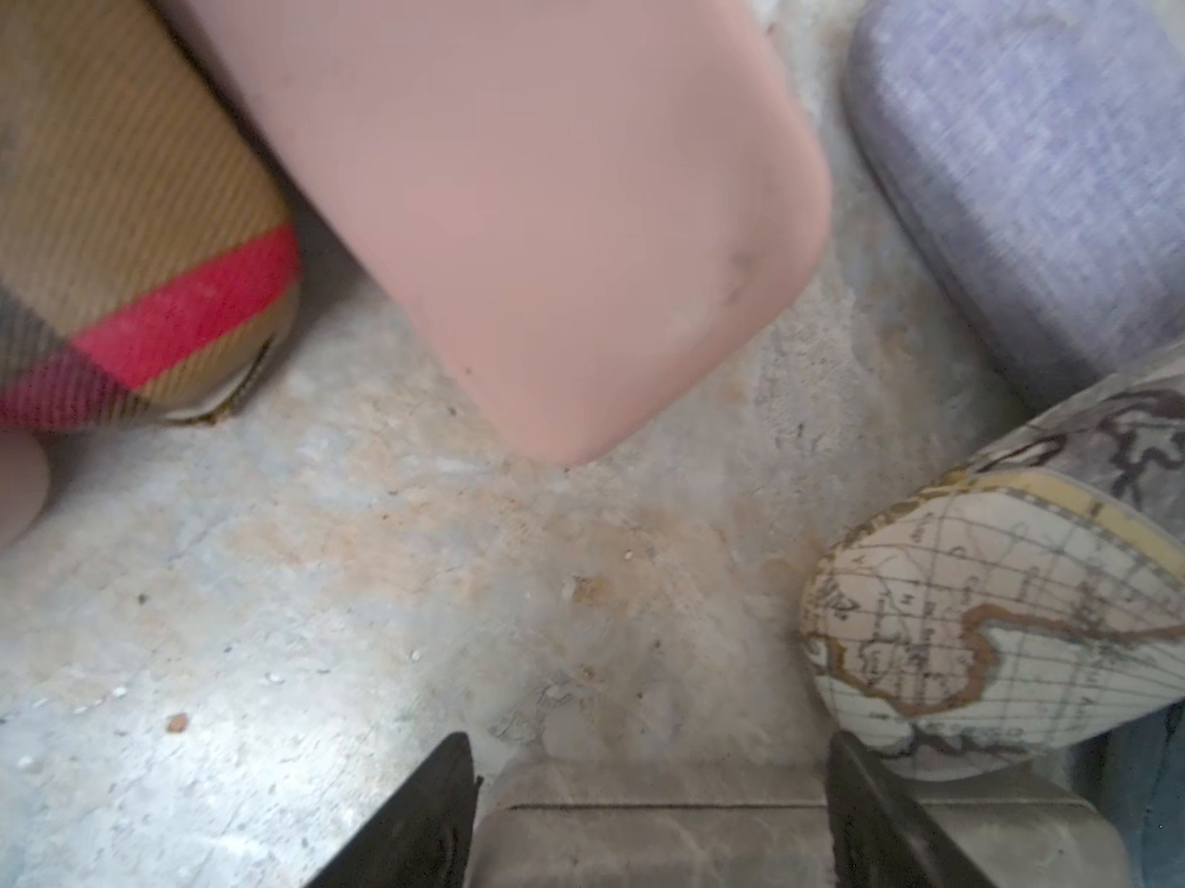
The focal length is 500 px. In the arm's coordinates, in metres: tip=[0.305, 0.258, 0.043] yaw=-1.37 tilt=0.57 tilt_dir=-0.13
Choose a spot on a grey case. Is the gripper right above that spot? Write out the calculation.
Grey case: at (648, 838)
Spot straight below the gripper: (622, 697)
Gap right in the image ≈ 0.000 m
Gap up in the image ≈ -0.012 m
Image right, in the arm's axes = (cos(yaw), sin(yaw)) = (cos(-1.37), sin(-1.37)) = (0.199, -0.980)
Image up, in the arm's axes = (-sin(yaw), cos(yaw)) = (0.980, 0.199)
Move = gap right · image right + gap up · image up = 0.000 · (0.199, -0.980) + (-0.012) · (0.980, 0.199) = (-0.012, -0.002) m
Goal = tip + move = (0.305, 0.258) + (-0.012, -0.002) = (0.293, 0.256) m
Length of the move = √((-0.012)² + (-0.002)²) = 0.012 m
Lined up (within 0.02 m)? 0.012 < 0.02, so yes
